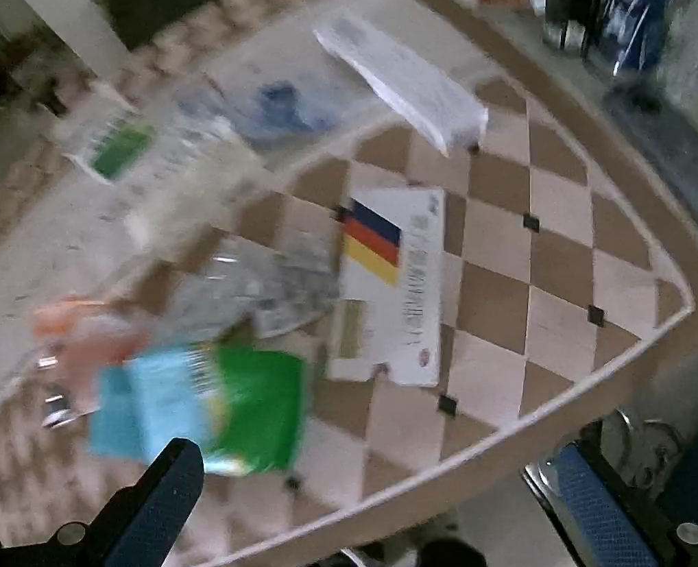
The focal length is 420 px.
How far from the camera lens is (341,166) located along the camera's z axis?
1.065 ft

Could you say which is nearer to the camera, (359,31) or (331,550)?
(331,550)

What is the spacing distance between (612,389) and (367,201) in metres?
0.21

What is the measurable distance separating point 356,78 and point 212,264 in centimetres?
20.8

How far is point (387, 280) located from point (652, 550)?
234 millimetres

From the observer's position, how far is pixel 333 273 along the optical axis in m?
0.29

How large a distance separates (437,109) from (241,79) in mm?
223

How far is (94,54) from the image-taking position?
39.85 inches

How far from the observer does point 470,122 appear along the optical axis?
29.3 cm

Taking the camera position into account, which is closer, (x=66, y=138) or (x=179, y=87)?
(x=66, y=138)

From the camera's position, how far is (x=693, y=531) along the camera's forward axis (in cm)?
6.2

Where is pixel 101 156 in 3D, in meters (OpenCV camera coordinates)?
(-0.263, -0.138, 0.378)

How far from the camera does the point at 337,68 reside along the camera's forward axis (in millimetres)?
368

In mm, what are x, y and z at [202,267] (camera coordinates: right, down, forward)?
(-119, -15, 330)

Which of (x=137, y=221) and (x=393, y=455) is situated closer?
(x=393, y=455)

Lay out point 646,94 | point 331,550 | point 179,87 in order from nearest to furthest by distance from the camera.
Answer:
point 331,550
point 646,94
point 179,87

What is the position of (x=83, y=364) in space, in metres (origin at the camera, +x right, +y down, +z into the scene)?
(-0.255, 0.070, 0.340)

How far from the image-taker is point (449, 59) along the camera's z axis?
337 mm

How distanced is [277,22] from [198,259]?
304 millimetres

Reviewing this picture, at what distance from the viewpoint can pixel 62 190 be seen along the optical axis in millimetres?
446

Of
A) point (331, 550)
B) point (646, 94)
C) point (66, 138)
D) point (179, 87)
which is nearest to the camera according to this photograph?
point (331, 550)

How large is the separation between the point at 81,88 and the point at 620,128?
1518 mm

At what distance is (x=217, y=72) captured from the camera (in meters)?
0.42
